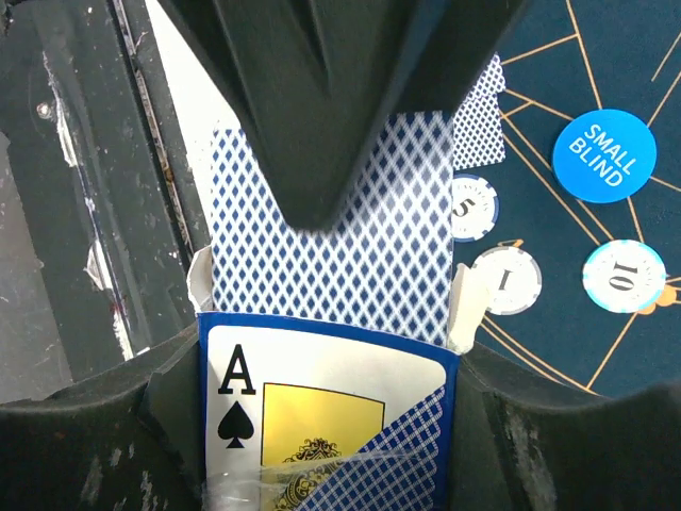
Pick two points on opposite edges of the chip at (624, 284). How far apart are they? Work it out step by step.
Real size ~ 4.0 cm
Endpoints: (624, 240), (624, 312)
Apparent size = 312 - 240 = 72 px
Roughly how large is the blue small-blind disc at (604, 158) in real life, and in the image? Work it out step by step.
Real size ~ 5.0 cm
Endpoints: (604, 110), (604, 202)
Apparent size = 202 - 110 = 92 px
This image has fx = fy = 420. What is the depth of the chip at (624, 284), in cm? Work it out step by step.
Depth = focal length * real size / apparent size = 420 * 4.0 / 72 = 23.3 cm
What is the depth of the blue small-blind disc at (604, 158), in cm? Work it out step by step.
Depth = focal length * real size / apparent size = 420 * 5.0 / 92 = 22.8 cm
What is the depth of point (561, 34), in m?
0.229
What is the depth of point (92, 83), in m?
0.312
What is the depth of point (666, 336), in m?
0.224
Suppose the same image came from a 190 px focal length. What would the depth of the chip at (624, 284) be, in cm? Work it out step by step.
Depth = focal length * real size / apparent size = 190 * 4.0 / 72 = 10.6 cm
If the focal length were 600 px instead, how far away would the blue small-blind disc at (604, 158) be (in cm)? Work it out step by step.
Depth = focal length * real size / apparent size = 600 * 5.0 / 92 = 32.6 cm
